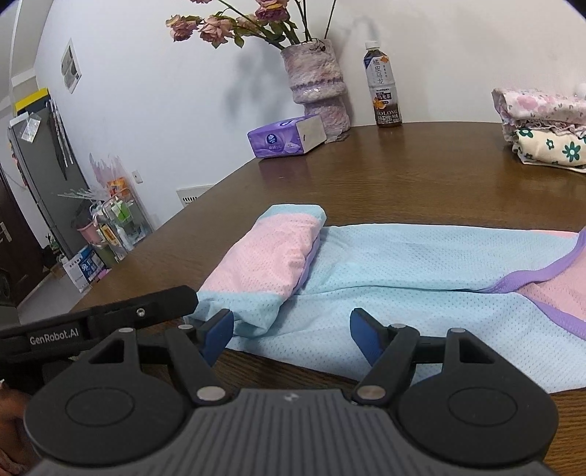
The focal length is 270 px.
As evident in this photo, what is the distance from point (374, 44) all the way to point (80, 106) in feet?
6.653

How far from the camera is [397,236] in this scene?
21.4cm

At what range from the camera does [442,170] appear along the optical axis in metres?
0.317

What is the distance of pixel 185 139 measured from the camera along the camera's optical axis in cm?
103.1

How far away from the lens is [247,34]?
1.571 feet

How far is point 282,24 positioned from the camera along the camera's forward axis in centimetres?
47.5

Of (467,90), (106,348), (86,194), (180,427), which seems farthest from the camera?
(86,194)

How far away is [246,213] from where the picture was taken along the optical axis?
37.1 cm

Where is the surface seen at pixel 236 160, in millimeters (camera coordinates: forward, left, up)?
(966, 206, 323)

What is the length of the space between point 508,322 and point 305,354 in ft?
0.424

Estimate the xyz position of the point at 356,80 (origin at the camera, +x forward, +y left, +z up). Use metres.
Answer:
(0.588, -0.161, 0.426)

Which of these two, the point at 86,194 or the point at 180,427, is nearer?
the point at 180,427

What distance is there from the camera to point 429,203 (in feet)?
0.864

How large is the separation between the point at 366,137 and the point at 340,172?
19.5cm

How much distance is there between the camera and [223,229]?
0.350m

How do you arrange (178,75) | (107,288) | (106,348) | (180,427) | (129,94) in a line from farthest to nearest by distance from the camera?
(129,94) → (178,75) → (107,288) → (106,348) → (180,427)

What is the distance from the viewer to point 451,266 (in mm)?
171

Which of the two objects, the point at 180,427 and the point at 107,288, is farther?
the point at 107,288

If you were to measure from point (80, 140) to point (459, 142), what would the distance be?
2497mm

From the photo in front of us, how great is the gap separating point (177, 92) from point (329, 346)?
1.106 meters

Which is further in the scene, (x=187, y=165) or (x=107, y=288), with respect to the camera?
(x=187, y=165)

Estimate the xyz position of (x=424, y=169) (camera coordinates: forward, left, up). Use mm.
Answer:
(333, -180, 107)

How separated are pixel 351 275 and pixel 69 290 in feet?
10.410
